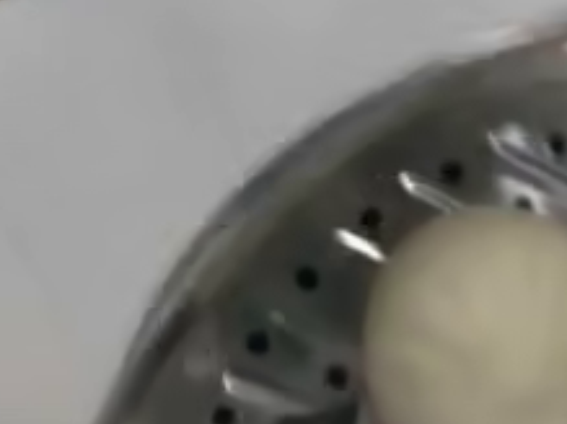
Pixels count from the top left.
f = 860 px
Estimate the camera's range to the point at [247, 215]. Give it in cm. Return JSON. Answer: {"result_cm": 22}
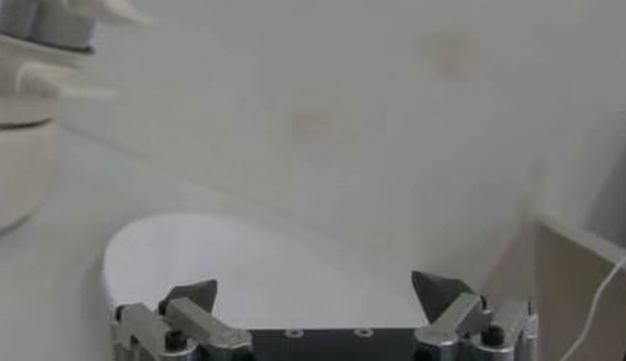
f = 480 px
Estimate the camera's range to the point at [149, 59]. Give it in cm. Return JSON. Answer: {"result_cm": 69}
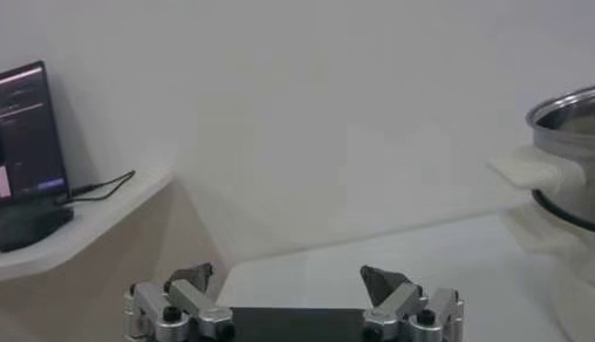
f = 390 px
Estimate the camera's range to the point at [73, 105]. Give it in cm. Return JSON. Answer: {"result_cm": 71}
